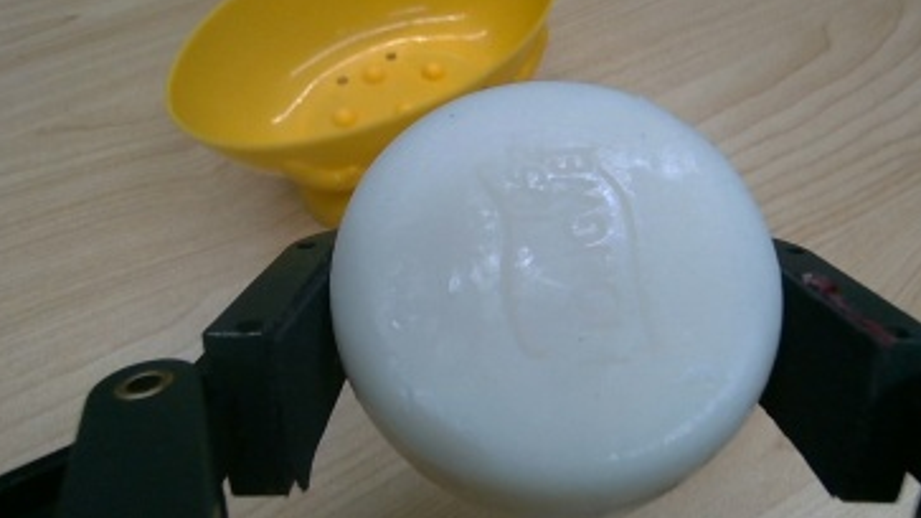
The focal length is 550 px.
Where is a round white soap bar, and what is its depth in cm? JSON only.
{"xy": [556, 290], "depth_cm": 7.0}
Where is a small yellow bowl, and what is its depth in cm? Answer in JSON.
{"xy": [394, 24], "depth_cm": 20.0}
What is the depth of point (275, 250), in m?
0.19
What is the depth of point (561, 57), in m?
0.24
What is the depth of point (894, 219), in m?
0.21
